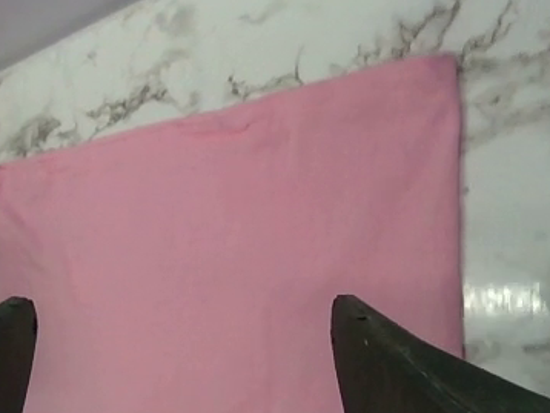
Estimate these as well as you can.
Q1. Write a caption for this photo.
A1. A pink cloth lies flat beneath the dark fingers of a gripper.

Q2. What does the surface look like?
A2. White marble pattern with grey-brown veins

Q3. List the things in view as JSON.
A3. ["pink cloth", "marble-patterned surface", "dark gripper fingers"]

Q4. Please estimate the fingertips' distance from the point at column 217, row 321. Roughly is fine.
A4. 24 cm

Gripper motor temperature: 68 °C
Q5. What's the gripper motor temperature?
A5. 68 °C

